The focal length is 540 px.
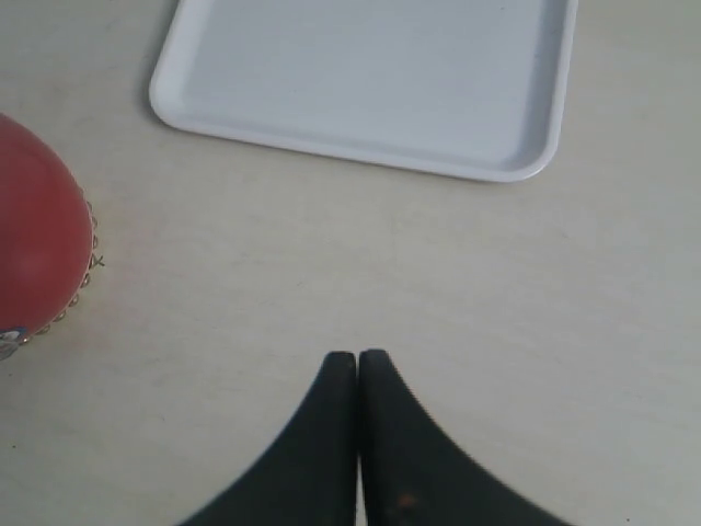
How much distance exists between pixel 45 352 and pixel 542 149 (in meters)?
0.319

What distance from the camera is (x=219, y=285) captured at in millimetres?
326

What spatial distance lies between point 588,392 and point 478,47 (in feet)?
0.721

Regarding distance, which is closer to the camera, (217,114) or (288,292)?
(288,292)

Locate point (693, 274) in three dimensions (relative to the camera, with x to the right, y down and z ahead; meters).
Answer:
(0.189, 0.018, 0.299)

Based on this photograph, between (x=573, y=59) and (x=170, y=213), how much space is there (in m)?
0.272

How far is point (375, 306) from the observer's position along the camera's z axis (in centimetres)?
31.3

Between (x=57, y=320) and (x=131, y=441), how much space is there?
88mm

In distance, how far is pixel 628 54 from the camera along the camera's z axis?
1.119 feet

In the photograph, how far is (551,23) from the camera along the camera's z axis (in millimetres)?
349

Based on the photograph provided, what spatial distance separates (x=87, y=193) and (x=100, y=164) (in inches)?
0.82

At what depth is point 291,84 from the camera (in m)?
0.359

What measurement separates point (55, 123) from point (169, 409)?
21.0 centimetres

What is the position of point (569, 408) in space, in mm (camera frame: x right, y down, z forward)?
(116, 88, 287)

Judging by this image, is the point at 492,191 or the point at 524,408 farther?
the point at 492,191

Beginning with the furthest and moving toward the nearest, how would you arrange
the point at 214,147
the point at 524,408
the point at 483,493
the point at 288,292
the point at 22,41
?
1. the point at 22,41
2. the point at 214,147
3. the point at 288,292
4. the point at 524,408
5. the point at 483,493

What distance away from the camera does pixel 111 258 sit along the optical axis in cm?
33.9

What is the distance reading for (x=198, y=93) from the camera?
36.5cm

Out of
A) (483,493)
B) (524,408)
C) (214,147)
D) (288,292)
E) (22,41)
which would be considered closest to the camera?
(483,493)

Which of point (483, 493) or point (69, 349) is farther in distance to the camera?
point (69, 349)

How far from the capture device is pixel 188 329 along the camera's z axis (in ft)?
1.054

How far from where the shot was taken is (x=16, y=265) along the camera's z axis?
0.889ft

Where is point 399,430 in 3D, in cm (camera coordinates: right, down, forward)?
(0.8, 2.9, 8.4)
